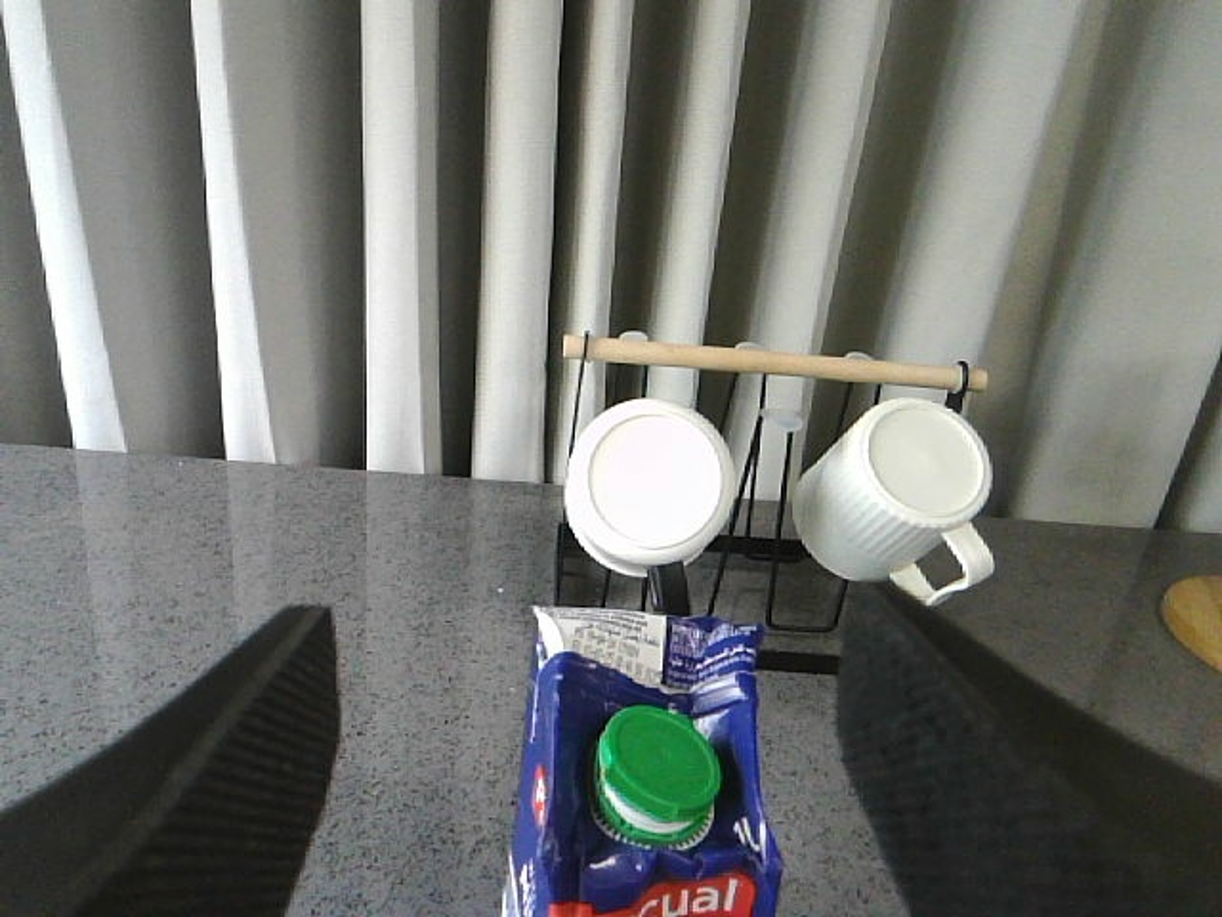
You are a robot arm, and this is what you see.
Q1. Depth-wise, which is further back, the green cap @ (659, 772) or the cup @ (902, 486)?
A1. The cup.

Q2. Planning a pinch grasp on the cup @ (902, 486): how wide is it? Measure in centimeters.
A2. 10.0 centimeters.

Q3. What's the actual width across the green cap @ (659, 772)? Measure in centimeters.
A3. 3.0 centimeters.

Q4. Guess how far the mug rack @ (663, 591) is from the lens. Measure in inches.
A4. 19.2 inches.

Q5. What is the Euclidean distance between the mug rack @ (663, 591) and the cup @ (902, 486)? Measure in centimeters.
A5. 13.5 centimeters.

